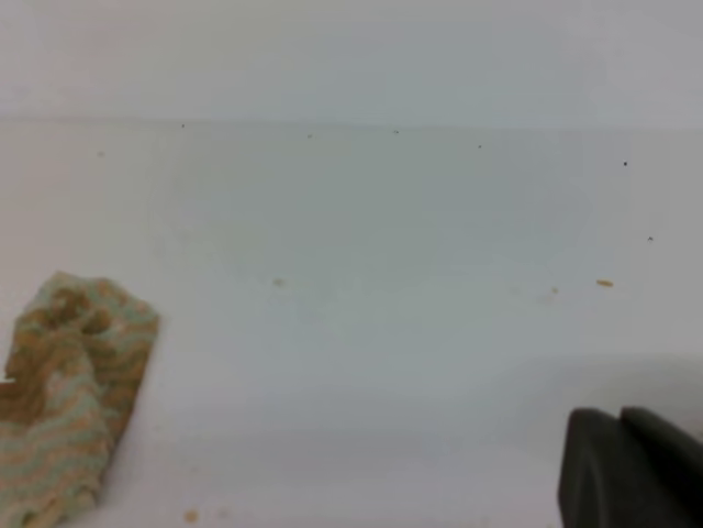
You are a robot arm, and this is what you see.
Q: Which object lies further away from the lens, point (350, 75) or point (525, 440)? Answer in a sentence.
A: Point (350, 75), it's more distant.
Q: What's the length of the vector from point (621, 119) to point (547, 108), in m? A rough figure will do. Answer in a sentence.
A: I'd say 0.06 m.
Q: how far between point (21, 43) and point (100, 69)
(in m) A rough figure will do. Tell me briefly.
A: About 0.06 m apart.
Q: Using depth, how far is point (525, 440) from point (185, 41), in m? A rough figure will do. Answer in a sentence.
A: I'd say 0.38 m.
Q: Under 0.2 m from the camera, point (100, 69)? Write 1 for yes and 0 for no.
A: 0
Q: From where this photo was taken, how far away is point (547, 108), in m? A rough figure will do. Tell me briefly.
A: Roughly 0.52 m.
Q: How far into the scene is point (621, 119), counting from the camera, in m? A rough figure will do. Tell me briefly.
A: Somewhere near 0.52 m.
